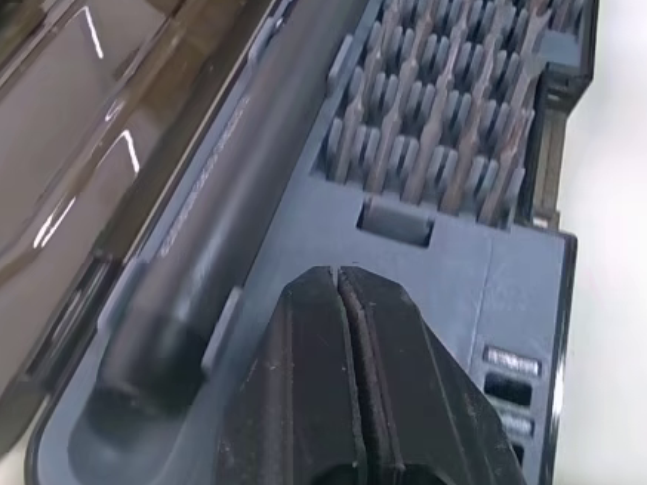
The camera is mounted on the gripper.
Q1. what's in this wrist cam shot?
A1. A black gripper over an open grey case holding rows of metal driver bits and a dark cylindrical handle, with a brownish see-through lid on the left.

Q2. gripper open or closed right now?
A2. Closed or very nearly closed.

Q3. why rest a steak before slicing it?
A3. Resting lets it hold on to more of its juices when cut.

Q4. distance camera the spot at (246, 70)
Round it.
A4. about 12 cm

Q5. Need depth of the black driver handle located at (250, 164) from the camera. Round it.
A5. about 11 cm

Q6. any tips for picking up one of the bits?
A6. Grip a single bit by its shaft and ease it out of its slot without catching the ones beside it.

